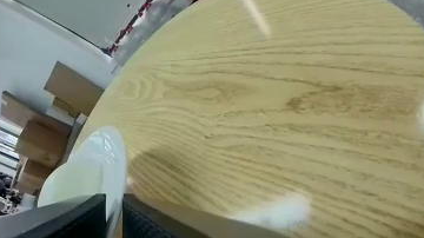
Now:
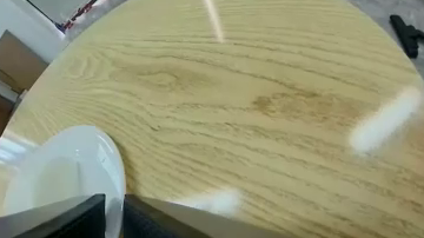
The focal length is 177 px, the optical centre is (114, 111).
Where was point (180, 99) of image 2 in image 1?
[227, 109]
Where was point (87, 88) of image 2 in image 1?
[145, 108]
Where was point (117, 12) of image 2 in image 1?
[159, 35]
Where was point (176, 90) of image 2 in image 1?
[222, 101]
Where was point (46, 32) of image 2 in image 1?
[94, 58]
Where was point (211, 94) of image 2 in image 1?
[251, 101]
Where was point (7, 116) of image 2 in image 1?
[66, 139]
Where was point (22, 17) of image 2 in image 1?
[70, 47]
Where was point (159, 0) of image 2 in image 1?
[196, 18]
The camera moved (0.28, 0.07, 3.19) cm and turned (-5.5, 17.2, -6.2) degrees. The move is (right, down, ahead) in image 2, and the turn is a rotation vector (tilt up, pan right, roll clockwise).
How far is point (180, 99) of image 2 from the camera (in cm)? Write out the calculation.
Same point in image 1: (227, 109)
Lens distortion: too large to triangulate
Depth ~ 12.1 cm
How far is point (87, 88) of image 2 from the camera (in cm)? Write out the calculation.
Same point in image 1: (145, 108)
Lens distortion: small
Without the rotation = (145, 108) rotated by (5.5, -17.2, 6.2) degrees = (93, 91)
Shift in x = 93 - 87 = 6 px, too small to triangulate
Depth ~ 21.8 cm
